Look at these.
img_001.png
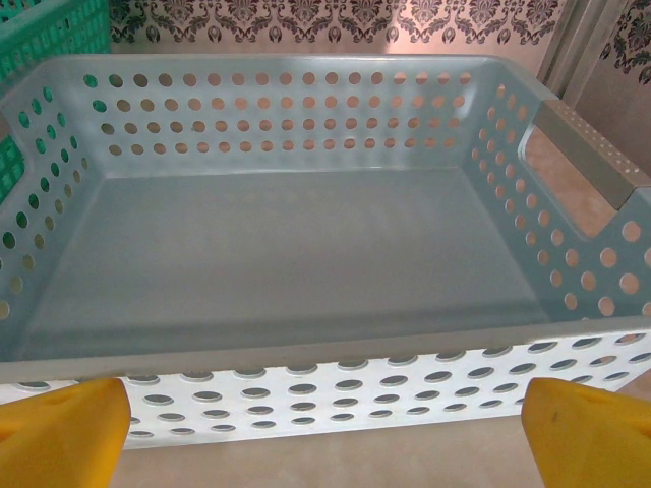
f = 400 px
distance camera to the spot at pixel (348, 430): 0.166 metres.
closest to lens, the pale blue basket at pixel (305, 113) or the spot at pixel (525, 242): The spot at pixel (525, 242).
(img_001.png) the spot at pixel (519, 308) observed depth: 0.214 metres.
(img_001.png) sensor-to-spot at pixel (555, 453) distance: 0.083 metres.
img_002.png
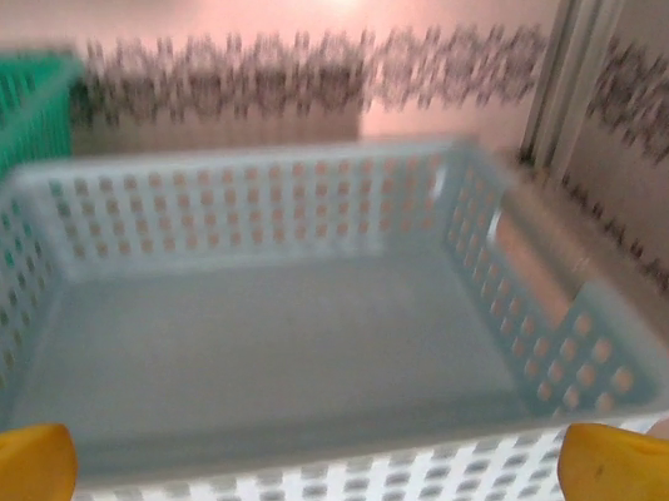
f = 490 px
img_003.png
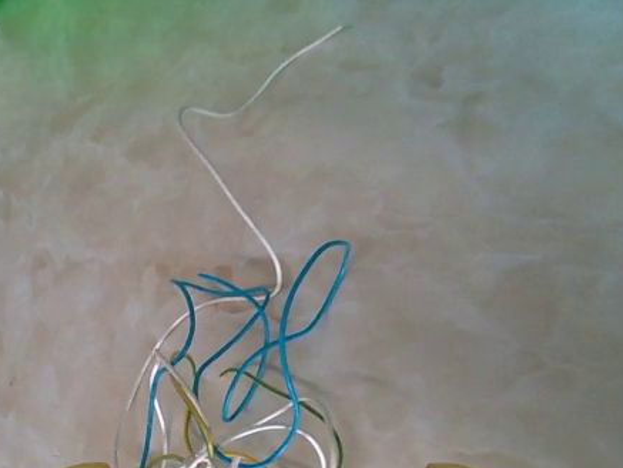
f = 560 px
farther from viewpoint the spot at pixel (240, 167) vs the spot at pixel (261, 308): The spot at pixel (240, 167).
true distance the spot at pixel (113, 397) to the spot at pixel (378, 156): 0.159 metres.
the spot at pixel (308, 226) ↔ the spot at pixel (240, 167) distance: 0.052 metres.
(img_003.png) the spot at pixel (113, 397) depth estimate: 0.247 metres.
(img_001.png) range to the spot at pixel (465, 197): 0.282 metres.
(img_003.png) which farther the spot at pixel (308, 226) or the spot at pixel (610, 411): The spot at pixel (308, 226).
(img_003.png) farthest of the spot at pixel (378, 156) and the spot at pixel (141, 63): The spot at pixel (141, 63).
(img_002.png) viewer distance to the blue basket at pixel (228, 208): 0.322 metres.
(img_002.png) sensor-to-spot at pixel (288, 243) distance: 0.344 metres.
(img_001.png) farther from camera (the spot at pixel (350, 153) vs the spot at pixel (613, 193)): The spot at pixel (350, 153).
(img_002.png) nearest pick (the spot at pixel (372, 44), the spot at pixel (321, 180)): The spot at pixel (321, 180).
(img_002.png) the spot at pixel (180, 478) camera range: 0.143 metres.
